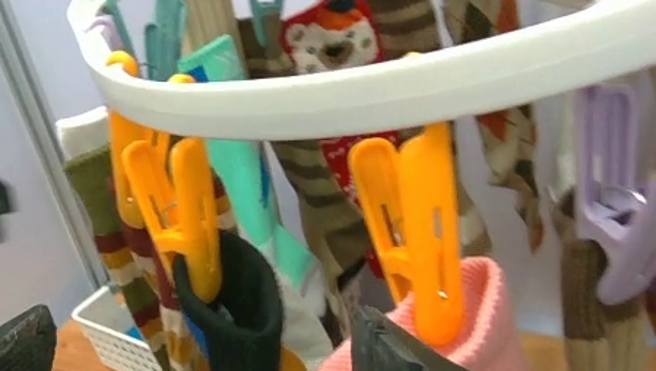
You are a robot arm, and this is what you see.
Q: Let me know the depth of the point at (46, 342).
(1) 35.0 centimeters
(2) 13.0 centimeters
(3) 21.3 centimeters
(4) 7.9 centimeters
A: (2)
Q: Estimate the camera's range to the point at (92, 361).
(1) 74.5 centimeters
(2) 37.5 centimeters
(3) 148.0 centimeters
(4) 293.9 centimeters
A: (1)
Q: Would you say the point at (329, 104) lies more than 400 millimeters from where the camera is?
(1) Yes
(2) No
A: (2)
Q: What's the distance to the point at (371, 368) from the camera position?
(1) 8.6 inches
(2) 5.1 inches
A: (2)
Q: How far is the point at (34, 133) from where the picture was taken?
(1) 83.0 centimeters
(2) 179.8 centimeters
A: (1)
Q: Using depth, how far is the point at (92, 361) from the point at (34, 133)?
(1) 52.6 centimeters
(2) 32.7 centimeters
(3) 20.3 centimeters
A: (2)
